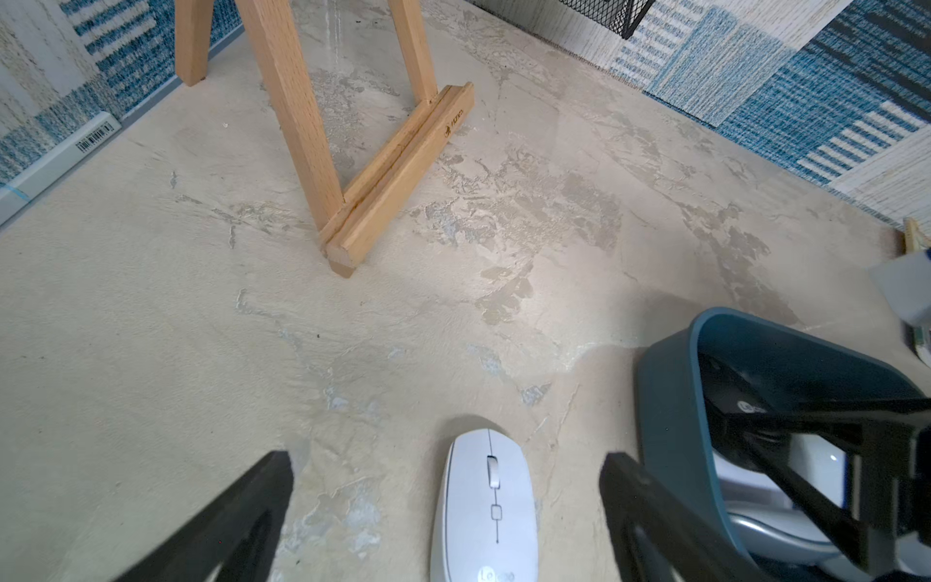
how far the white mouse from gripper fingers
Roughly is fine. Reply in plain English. From the fingertips, the distance to the white mouse comes to 11cm.
